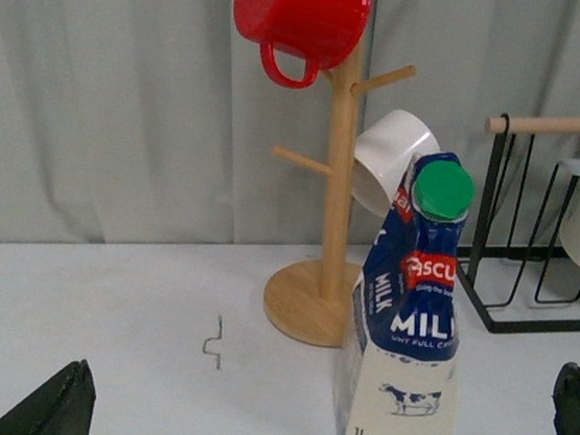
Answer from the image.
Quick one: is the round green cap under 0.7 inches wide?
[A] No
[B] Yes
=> [A] No
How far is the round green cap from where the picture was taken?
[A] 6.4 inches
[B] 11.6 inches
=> [B] 11.6 inches
